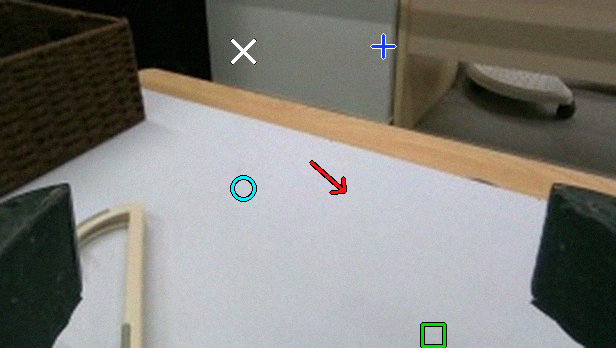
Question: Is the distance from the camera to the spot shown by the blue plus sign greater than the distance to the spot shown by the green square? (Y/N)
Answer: Y

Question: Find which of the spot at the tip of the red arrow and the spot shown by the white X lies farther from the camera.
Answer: The spot shown by the white X

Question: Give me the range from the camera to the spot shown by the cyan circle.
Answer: Approximately 0.45 metres

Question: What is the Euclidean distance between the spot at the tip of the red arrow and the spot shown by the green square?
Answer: Approximately 0.16 metres

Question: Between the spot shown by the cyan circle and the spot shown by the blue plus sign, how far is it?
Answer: Approximately 1.20 metres

